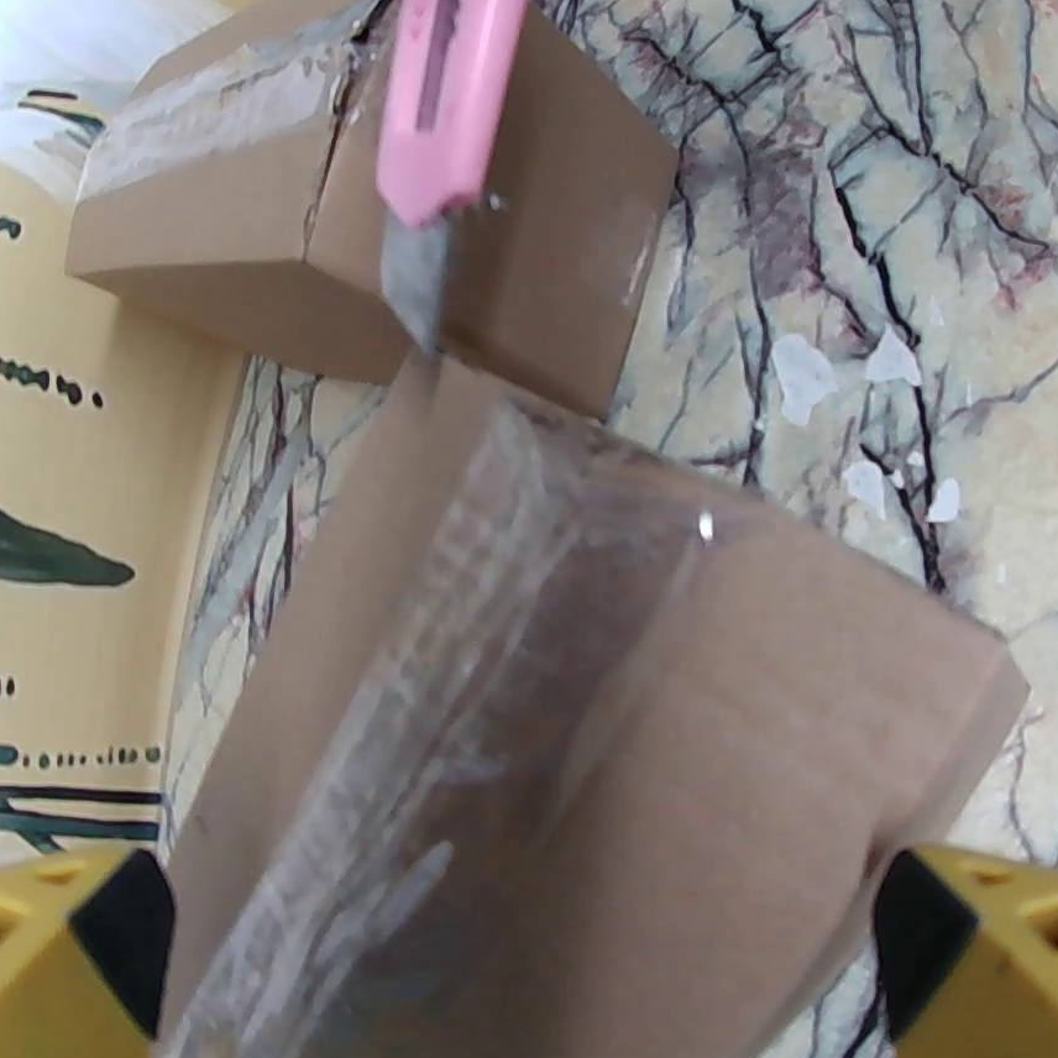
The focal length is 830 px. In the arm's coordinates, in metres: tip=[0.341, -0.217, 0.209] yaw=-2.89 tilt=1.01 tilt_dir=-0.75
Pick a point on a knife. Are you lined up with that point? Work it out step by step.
Knife: at (448, 77)
Spot straight below the gripper: (881, 784)
Error right in the picture: about -0.001 m
Error up in the picture: about 0.119 m
Picture right, in the arm's axes = (cos(yaw), sin(yaw)) = (cos(-2.89), sin(-2.89)) = (-0.969, -0.249)
Picture up, in the arm's axes = (-sin(yaw), cos(yaw)) = (0.249, -0.969)
Move = error right * picture right + error up * picture up = -0.001 * (-0.969, -0.249) + 0.119 * (0.249, -0.969) = (0.031, -0.115) m
Target = tip + move = (0.341, -0.217) + (0.031, -0.115) = (0.372, -0.332) m
Length of the move = sqrt(0.031^2 + (-0.115)^2) = 0.119 m
Lined up (within 0.02 m)? 0.119 >= 0.02, so no
